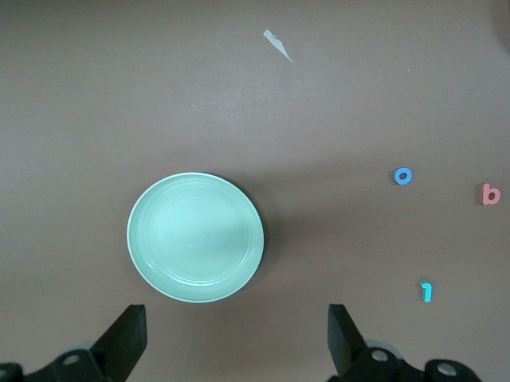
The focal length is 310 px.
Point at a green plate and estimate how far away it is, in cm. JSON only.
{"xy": [195, 232], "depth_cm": 46.7}
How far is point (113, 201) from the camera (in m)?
0.46
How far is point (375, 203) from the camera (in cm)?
46.1
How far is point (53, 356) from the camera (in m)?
0.52
